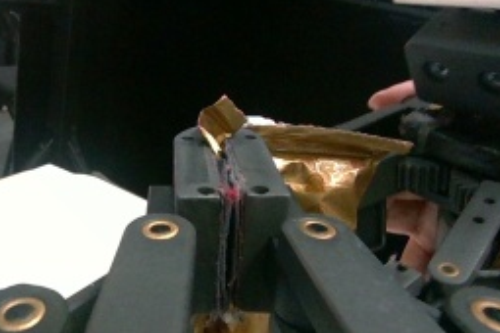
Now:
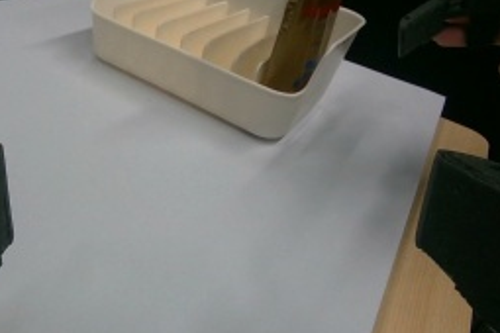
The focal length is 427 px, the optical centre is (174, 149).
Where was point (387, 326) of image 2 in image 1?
out of view
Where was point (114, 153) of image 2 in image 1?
out of view
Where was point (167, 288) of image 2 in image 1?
out of view
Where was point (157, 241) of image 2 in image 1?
out of view
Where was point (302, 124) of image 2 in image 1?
out of view
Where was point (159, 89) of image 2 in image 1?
out of view
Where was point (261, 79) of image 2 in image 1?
out of view
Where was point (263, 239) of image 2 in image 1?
out of view
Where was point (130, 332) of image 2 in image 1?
out of view
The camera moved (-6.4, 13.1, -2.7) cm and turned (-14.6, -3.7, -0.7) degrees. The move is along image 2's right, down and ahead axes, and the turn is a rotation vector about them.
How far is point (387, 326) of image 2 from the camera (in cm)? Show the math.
In image 1: out of view, so can't triangulate
Estimated depth ≈ 25.5 cm
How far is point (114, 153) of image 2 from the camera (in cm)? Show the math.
In image 1: out of view, so can't triangulate
Estimated depth ≈ 31.6 cm
